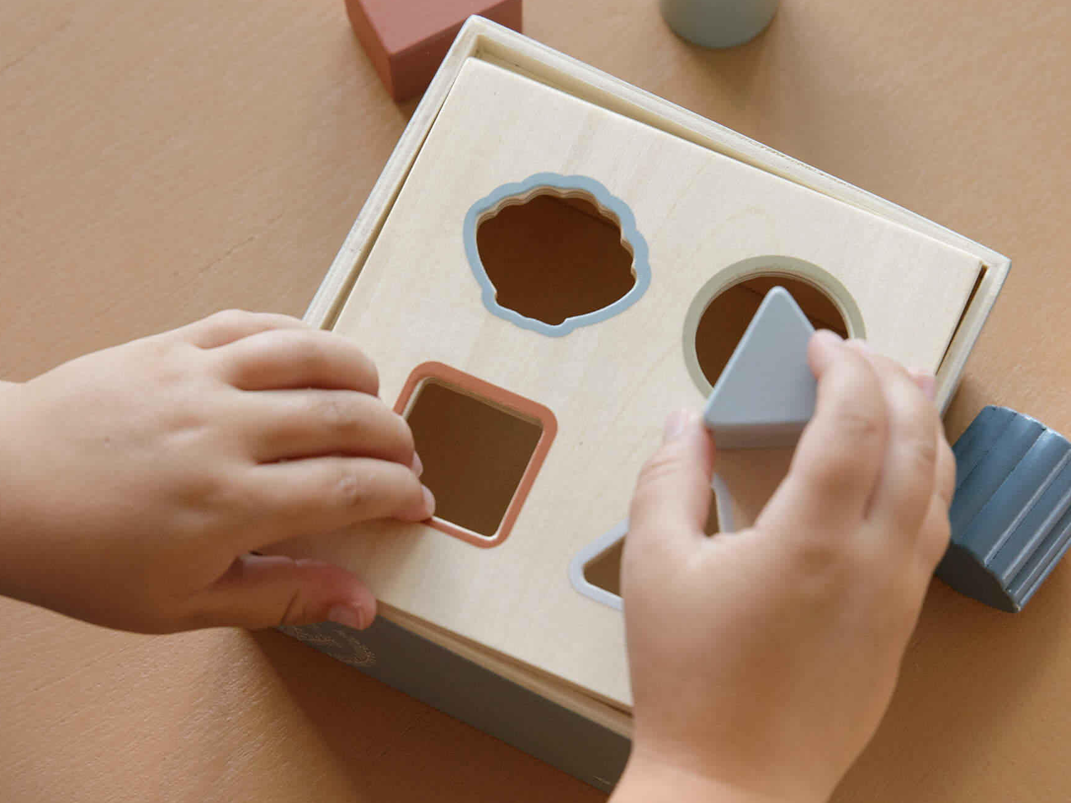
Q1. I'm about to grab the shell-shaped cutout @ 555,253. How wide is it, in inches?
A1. approximately 2.1 inches

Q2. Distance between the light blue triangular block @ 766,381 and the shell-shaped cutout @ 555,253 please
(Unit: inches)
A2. approximately 4.7 inches

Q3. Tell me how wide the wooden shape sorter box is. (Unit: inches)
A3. approximately 5.9 inches

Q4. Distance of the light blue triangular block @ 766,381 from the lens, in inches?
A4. approximately 14.4 inches

